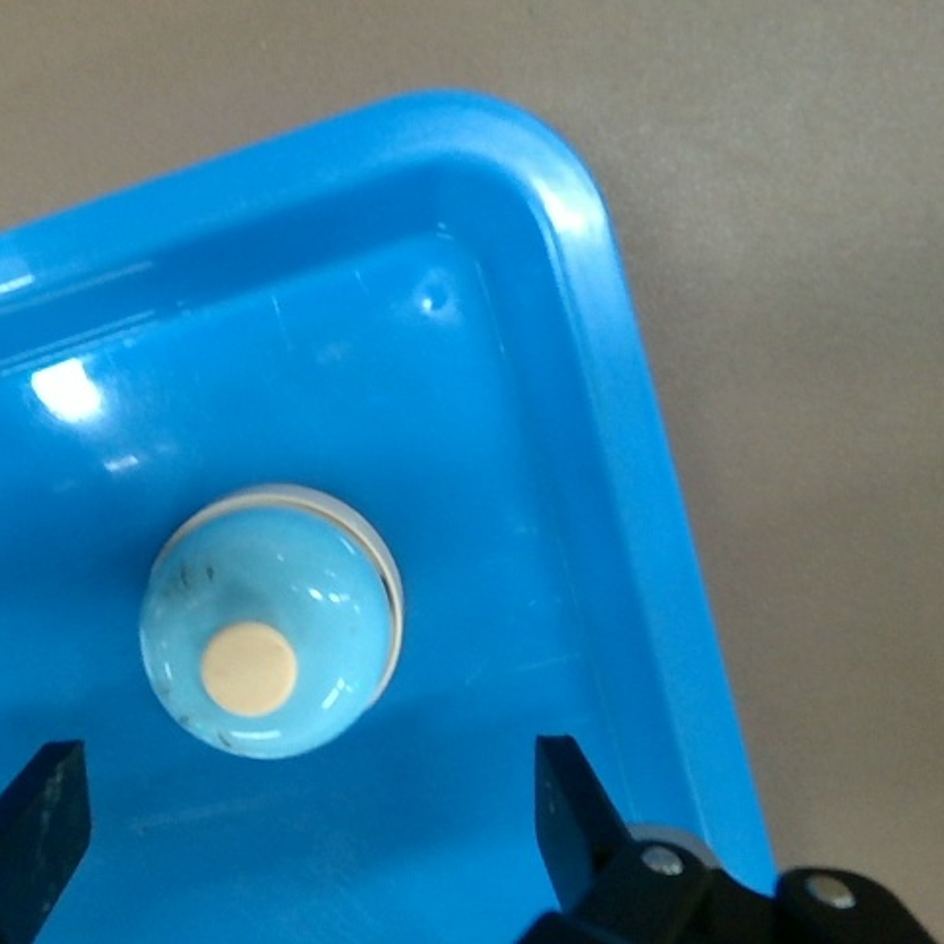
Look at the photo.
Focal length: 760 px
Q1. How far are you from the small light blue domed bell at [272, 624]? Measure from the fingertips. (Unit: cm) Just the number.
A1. 3.0

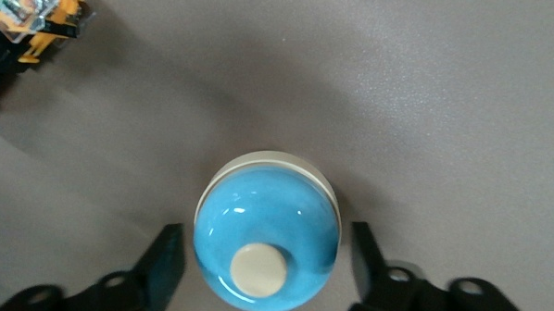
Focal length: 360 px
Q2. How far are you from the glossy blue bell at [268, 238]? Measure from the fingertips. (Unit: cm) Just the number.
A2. 4.1

